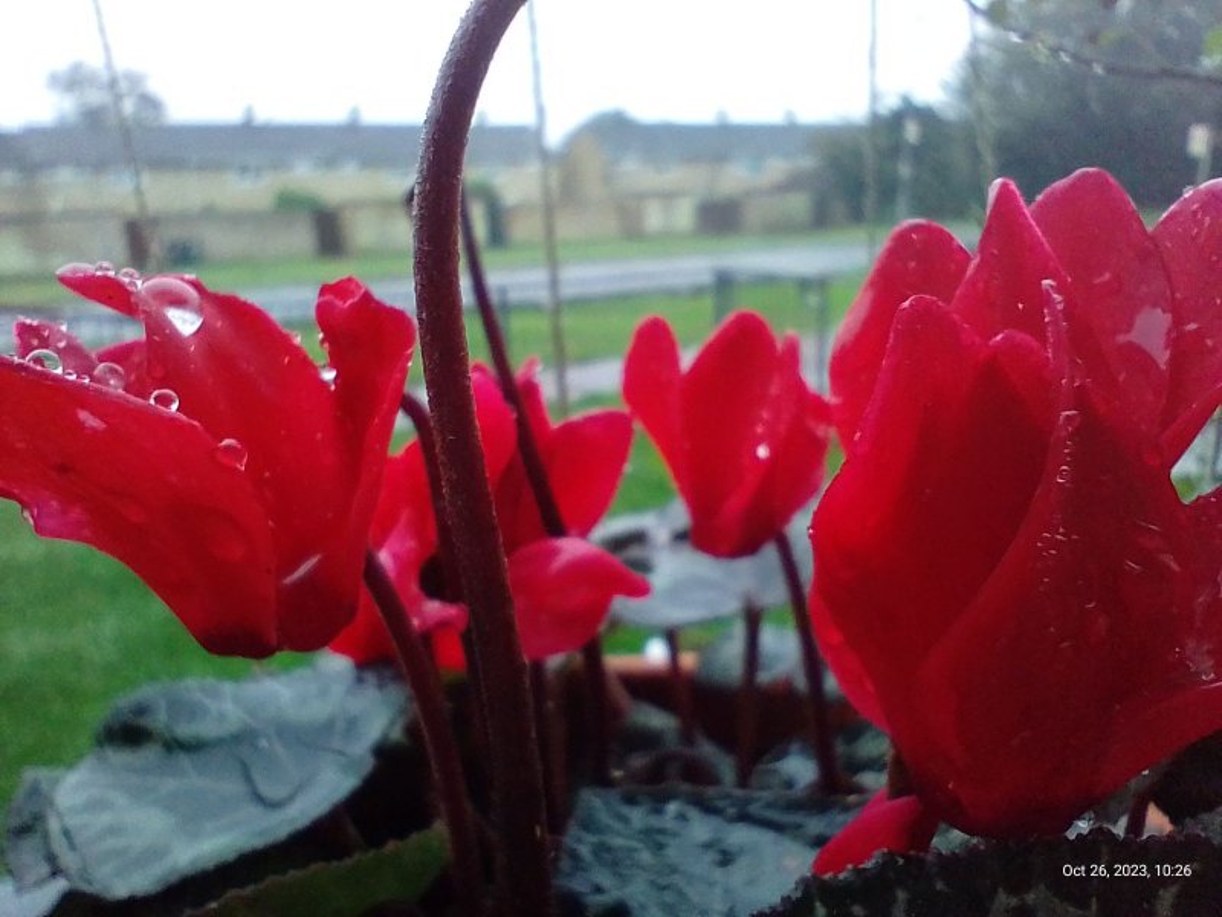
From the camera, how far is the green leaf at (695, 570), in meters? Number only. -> 0.334
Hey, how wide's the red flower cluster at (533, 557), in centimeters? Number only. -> 5.0
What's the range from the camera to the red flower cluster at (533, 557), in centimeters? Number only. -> 21.9
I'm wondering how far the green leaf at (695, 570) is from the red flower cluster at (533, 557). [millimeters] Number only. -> 118
